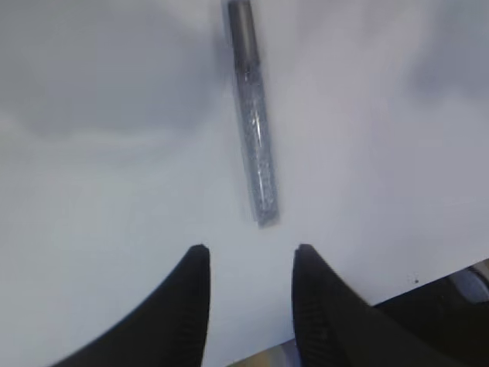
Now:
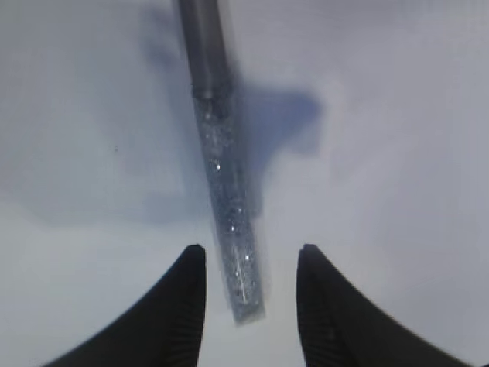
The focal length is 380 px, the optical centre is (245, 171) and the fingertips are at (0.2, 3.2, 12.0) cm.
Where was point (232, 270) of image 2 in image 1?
[256, 183]
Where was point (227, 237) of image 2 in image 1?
[253, 160]
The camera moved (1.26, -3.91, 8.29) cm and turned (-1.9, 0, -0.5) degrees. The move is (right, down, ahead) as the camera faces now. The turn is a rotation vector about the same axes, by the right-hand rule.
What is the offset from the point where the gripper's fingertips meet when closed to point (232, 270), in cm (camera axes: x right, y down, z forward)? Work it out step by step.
Match in image 1: (256, 183)
Lens distortion: small
With the camera's turn undone = (256, 183) rotated by (1.9, 0, 0.5) degrees = (256, 170)
Parallax in y = 170 - 270 = -100 px
Pixels from centre = 170 - 171 = -1 px
Depth = (focal length * move down - pixels from centre * move ahead) / parallax = (380 * (-3.91) - (-1) * 8.29) / (-100) = (-1485.8 - (-8.29)) / (-100) = -1477.51 / (-100) = 14.8 cm
Right of the camera = (x - centre x) * depth / focal length = (232 - 245) * 14.8 / 380 = -0.5 cm
Down from the camera = (y - centre y) * depth / focal length = (270 - 171) * 14.8 / 380 = 3.9 cm
From the fingertips = (right, down, depth) - fingertips = (-0.5, 3.9, 14.8) - (0.2, 3.2, 12.0) = (-0.7, 0.7, 2.8) cm
If I closed now, would that point be between the fingertips? no
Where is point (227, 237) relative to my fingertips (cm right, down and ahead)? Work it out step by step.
Match in image 1: (253, 160)
Lens distortion: small
With the camera's turn undone = (253, 160) rotated by (1.9, 0, 0.5) degrees = (253, 147)
Parallax in y = 147 - 237 = -90 px
Pixels from centre = 147 - 171 = -24 px
Depth = (focal length * move down - pixels from centre * move ahead) / parallax = (380 * (-3.91) - (-24) * 8.29) / (-90) = (-1485.8 - (-198.96)) / (-90) = -1286.84 / (-90) = 14.3 cm
Right of the camera = (x - centre x) * depth / focal length = (227 - 245) * 14.3 / 380 = -0.7 cm
Down from the camera = (y - centre y) * depth / focal length = (237 - 171) * 14.3 / 380 = 2.5 cm
From the fingertips = (right, down, depth) - fingertips = (-0.7, 2.5, 14.3) - (0.2, 3.2, 12.0) = (-0.9, -0.7, 2.3) cm
If I closed now, would that point be between the fingertips? no
